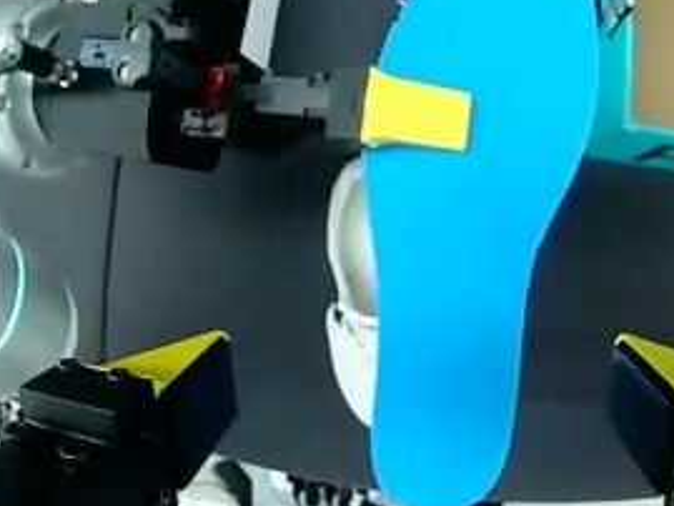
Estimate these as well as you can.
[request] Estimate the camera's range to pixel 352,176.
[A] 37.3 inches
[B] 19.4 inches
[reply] B
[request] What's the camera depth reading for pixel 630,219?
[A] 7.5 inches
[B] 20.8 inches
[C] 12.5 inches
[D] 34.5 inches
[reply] B
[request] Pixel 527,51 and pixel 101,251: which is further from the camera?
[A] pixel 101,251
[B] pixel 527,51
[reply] A
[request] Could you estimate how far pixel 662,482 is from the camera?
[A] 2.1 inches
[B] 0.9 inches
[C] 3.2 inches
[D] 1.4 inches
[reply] C
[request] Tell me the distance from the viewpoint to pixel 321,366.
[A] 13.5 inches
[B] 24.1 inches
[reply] B
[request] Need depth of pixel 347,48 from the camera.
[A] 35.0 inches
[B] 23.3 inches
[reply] B
